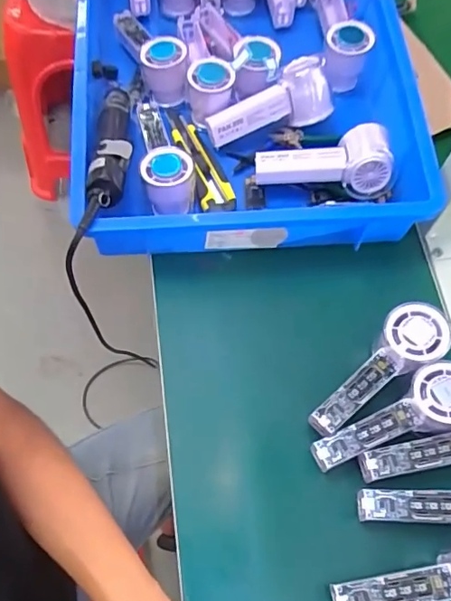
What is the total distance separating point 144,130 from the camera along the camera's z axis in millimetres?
650

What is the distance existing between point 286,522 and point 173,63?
532mm

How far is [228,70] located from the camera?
2.100 ft

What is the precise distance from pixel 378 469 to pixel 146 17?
2.266ft

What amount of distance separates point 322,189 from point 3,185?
1528mm

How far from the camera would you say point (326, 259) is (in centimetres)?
59.0

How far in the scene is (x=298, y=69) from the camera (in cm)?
63.3

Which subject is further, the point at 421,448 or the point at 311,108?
the point at 311,108

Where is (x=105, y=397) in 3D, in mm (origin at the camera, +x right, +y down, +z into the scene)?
(-321, 260, 1313)

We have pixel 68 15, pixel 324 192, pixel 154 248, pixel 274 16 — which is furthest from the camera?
pixel 68 15

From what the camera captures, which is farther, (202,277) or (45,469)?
(202,277)

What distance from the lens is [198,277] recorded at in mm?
581

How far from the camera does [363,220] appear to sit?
541mm

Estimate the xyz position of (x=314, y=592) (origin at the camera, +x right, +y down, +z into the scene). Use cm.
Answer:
(7.8, 25.4, 42.4)

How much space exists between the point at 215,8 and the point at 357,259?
1.336 feet

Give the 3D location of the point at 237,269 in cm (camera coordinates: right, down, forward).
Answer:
(1.1, -3.1, 57.6)

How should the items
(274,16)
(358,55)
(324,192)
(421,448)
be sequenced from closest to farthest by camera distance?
1. (421,448)
2. (324,192)
3. (358,55)
4. (274,16)

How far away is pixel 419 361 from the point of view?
1.561 ft

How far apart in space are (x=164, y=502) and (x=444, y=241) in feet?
1.50

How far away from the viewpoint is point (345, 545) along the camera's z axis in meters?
0.44

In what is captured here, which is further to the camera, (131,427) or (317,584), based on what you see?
(131,427)

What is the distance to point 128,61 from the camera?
75.5cm

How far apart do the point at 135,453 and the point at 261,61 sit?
49.6 centimetres
